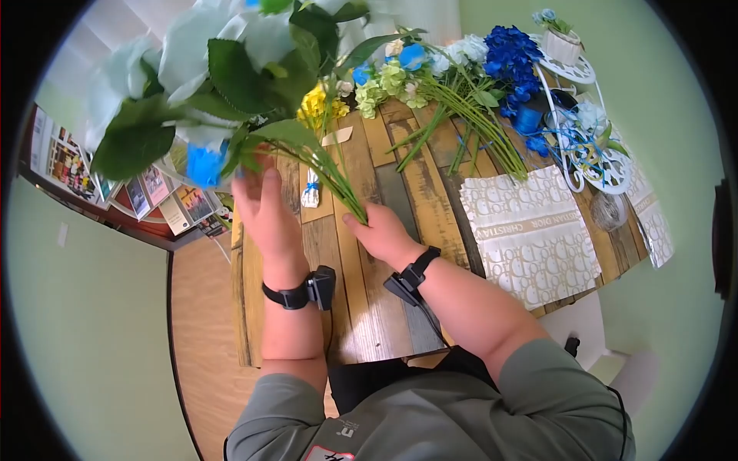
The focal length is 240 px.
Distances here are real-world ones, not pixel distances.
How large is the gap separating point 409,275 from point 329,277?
12.8 centimetres

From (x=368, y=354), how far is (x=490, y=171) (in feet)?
1.504

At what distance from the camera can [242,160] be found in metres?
0.222

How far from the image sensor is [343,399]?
52.6 cm

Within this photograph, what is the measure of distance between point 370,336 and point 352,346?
41 millimetres

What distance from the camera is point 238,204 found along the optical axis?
0.859ft

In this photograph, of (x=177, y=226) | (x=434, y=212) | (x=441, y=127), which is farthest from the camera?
(x=177, y=226)

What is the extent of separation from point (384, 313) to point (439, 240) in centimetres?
17.7

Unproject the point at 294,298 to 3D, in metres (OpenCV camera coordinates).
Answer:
(-0.106, 0.084, 0.318)

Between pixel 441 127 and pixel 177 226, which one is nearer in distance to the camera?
pixel 441 127

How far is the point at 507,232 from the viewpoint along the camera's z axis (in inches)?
16.04

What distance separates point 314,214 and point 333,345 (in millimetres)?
295

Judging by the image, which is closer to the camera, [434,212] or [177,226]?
[434,212]

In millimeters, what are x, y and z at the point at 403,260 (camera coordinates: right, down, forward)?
(54, 35, 373)

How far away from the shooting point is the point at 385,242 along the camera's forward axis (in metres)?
0.377

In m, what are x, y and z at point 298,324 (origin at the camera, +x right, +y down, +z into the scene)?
(-0.109, 0.131, 0.337)

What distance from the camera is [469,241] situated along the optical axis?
43.2 centimetres

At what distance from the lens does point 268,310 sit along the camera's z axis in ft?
1.069

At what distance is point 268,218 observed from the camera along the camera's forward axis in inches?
10.11

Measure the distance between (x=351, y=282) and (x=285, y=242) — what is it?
0.222 meters

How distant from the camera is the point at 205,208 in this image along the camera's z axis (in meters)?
0.915

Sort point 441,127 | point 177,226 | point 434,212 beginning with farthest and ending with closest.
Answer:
point 177,226
point 441,127
point 434,212
